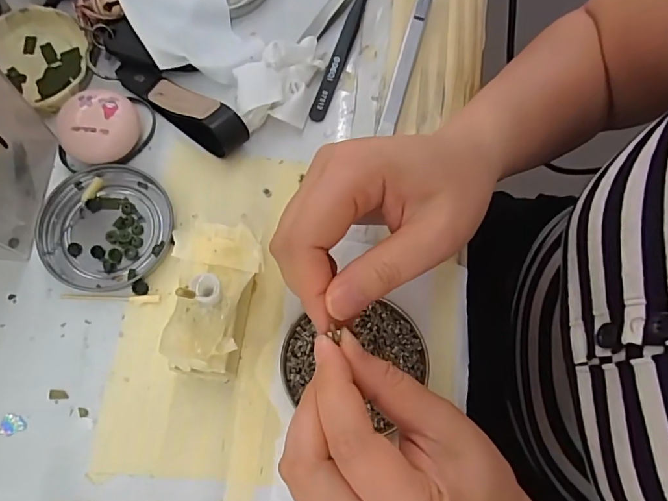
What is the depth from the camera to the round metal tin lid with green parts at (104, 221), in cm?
28.1
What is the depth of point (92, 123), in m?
0.277
